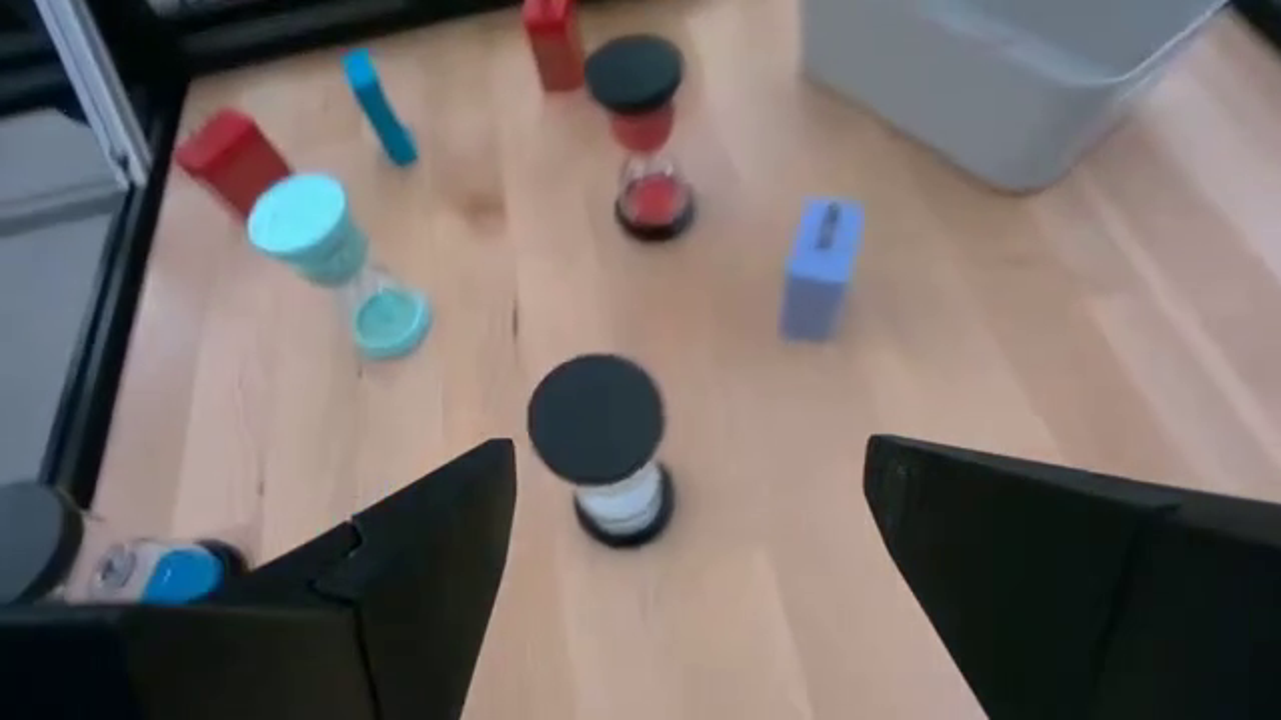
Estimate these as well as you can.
- Taking image rows numbered from the top, is the row of the red block at pixel (x=229, y=157) minus the row of the black round cap at pixel (x=593, y=403) positive or negative?
A. positive
B. negative
- B. negative
- Using pixel coordinates with the origin at the top-left corner, does the red block at pixel (x=229, y=157) have a smaller x value than the black round cap at pixel (x=593, y=403)?
A. no
B. yes
- B. yes
- Is it false or true that the black round cap at pixel (x=593, y=403) lies on the side of the red block at pixel (x=229, y=157) opposite the right?
A. true
B. false
- B. false
- Suppose both were swapped for identical balls at the same spots. Which ball would appear tinier, the red block at pixel (x=229, y=157) or the black round cap at pixel (x=593, y=403)?
A. the red block
B. the black round cap
- A. the red block
- Suppose a radar at the camera lens pinged once. Would the echo off the black round cap at pixel (x=593, y=403) arrive after the echo off the red block at pixel (x=229, y=157)?
A. yes
B. no
- B. no
